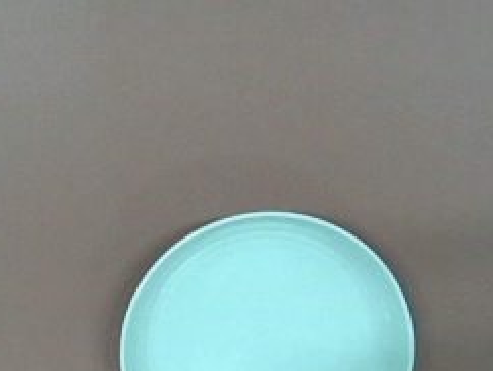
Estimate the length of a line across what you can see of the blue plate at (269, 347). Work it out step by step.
Actual size ≈ 19.9 cm
Edge pixels: (121, 350), (412, 350)
Size in the image = 412 - 121 = 291 px
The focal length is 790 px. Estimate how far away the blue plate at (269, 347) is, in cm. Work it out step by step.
Depth = focal length · actual size / size in the image = 790 · 19.9 / 291 = 54.0 cm
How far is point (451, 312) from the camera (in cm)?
55.4
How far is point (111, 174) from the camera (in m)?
0.526
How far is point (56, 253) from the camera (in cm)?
53.9
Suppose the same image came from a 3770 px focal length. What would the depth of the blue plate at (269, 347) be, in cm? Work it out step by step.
Depth = focal length · actual size / size in the image = 3770 · 19.9 / 291 = 257.8 cm
